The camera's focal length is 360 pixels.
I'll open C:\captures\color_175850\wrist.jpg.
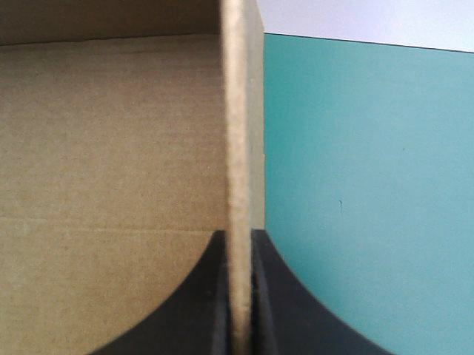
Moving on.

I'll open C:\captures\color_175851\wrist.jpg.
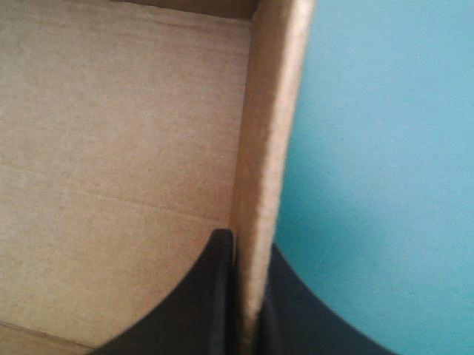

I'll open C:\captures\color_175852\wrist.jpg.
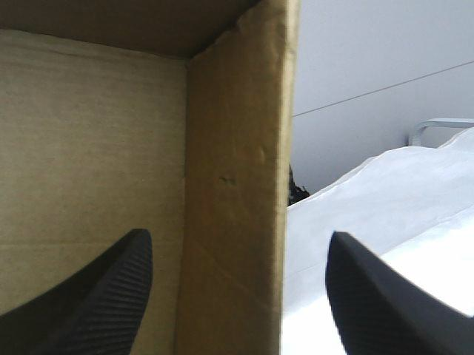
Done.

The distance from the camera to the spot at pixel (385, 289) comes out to 0.085 m.
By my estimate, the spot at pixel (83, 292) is 0.080 m from the camera.
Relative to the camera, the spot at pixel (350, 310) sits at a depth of 0.101 m.
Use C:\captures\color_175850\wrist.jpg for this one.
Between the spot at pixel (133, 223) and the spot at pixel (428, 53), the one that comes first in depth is the spot at pixel (133, 223).
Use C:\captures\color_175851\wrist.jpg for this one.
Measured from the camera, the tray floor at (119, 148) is 0.185 m away.
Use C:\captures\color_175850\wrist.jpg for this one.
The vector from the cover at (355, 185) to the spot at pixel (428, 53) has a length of 0.191 m.
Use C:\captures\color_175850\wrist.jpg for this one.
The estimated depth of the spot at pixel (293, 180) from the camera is 0.411 m.
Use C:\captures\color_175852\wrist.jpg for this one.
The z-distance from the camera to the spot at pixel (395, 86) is 0.484 m.
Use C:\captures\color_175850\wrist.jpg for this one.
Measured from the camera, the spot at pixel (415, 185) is 0.373 m away.
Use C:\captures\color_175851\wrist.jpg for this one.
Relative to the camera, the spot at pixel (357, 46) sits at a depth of 0.174 m.
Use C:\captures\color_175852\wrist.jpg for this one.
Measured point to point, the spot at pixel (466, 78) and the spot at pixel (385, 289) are 0.556 m apart.
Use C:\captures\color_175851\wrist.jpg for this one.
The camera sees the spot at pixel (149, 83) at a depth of 0.181 m.
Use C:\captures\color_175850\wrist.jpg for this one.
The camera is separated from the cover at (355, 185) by 0.389 m.
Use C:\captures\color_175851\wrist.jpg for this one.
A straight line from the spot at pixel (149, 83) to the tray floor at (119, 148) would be 0.036 m long.
